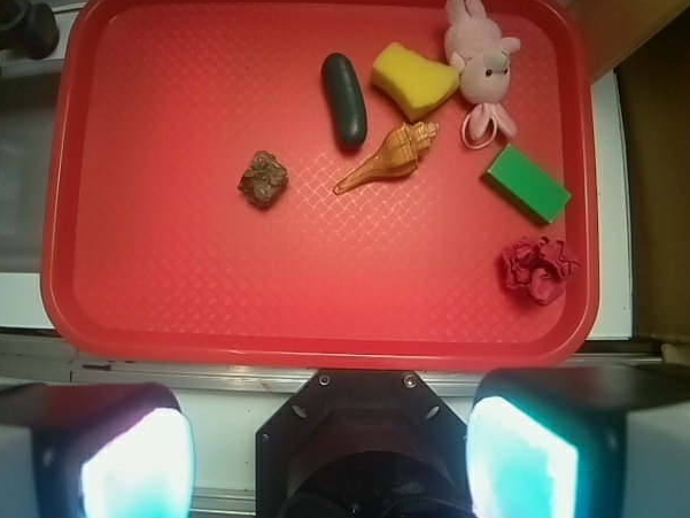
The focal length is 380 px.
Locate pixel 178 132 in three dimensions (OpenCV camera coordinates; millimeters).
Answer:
(-127, -97, 281)

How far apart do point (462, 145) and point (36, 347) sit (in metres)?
0.364

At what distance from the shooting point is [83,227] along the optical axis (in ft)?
0.891

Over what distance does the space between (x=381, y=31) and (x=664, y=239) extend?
0.868 feet

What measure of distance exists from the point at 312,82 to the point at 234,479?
1.001 ft

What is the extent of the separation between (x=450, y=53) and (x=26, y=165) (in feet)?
1.126

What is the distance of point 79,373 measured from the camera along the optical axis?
0.870ft

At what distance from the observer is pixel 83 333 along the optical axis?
0.254m

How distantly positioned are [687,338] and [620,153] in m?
0.150

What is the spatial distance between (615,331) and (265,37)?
0.356 meters

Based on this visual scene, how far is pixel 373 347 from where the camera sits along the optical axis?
0.270 metres

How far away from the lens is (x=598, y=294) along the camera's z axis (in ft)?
0.911

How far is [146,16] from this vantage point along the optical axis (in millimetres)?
287

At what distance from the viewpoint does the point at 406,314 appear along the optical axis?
280 millimetres

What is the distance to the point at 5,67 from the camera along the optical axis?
28.0cm

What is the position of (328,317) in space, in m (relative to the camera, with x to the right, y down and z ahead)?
(-0.011, 0.043, 0.277)

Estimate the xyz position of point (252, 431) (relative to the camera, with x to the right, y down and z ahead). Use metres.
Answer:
(-0.067, 0.126, 0.268)

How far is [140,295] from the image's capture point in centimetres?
27.0
